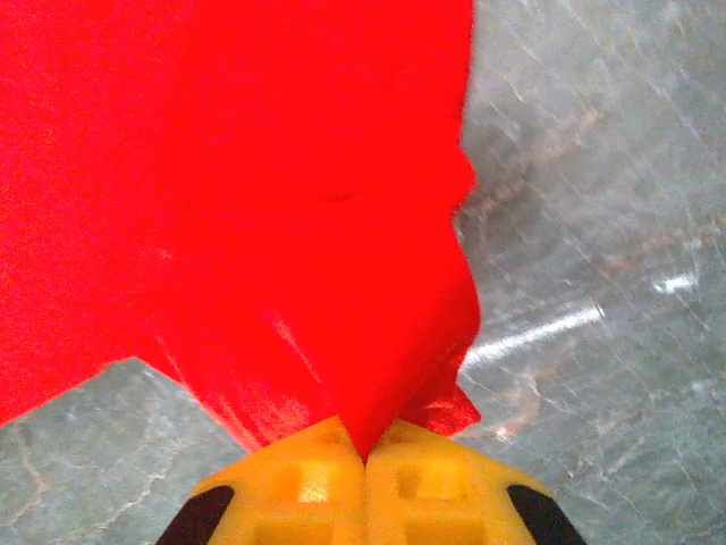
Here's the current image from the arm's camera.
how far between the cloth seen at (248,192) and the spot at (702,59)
6.3 inches
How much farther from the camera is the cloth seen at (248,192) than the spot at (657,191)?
1.4 inches
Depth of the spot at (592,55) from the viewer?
5.5 inches
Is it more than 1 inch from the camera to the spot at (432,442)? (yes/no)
Yes
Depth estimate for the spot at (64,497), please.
10.7 inches
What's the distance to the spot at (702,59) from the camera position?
5.2 inches
